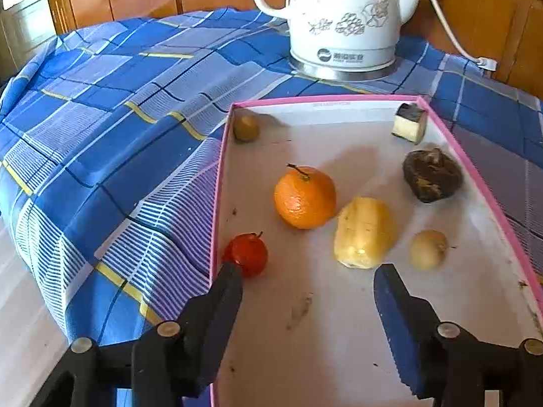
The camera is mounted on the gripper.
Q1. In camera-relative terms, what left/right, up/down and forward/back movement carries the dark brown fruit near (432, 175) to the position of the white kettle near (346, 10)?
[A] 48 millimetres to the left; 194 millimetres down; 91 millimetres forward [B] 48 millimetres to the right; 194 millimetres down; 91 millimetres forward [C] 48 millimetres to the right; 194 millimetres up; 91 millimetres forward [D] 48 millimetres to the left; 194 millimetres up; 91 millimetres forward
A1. [D] 48 millimetres to the left; 194 millimetres up; 91 millimetres forward

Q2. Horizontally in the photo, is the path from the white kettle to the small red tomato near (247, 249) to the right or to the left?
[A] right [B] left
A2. [B] left

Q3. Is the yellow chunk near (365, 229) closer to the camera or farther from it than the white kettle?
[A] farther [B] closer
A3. [B] closer

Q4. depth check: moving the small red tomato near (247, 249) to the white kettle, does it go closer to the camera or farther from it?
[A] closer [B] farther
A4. [B] farther

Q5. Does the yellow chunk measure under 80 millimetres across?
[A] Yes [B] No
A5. [A] Yes

